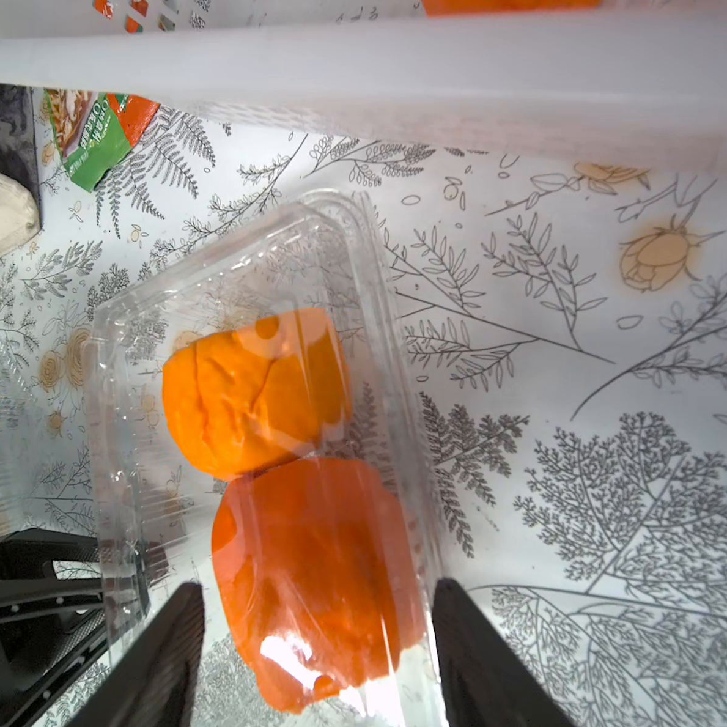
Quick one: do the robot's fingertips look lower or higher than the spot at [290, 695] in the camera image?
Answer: Higher.
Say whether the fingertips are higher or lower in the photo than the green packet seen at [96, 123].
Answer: Lower.
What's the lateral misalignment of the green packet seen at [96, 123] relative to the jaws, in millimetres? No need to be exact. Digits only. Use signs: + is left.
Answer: 148
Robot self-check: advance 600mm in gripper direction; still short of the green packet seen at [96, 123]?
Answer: No.
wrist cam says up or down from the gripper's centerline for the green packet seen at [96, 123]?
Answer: up
